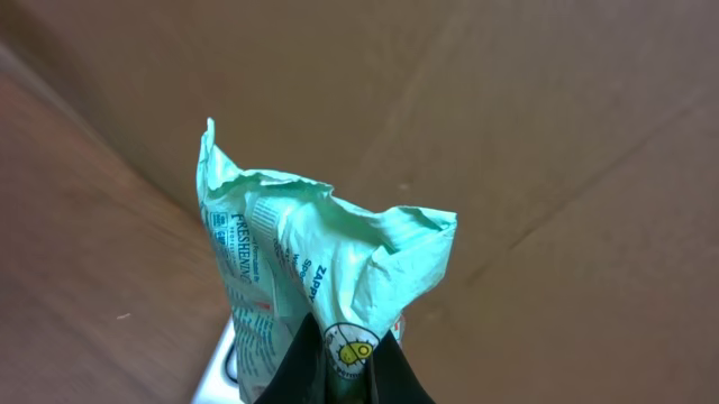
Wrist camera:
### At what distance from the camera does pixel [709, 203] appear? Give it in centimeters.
around 21.9 centimeters

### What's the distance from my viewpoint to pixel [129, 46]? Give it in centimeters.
around 38.7 centimeters

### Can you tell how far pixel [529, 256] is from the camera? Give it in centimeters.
around 29.0 centimeters

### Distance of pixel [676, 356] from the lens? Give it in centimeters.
around 27.5 centimeters

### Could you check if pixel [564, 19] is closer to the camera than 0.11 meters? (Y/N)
N

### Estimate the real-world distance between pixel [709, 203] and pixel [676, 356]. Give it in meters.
around 0.133 meters

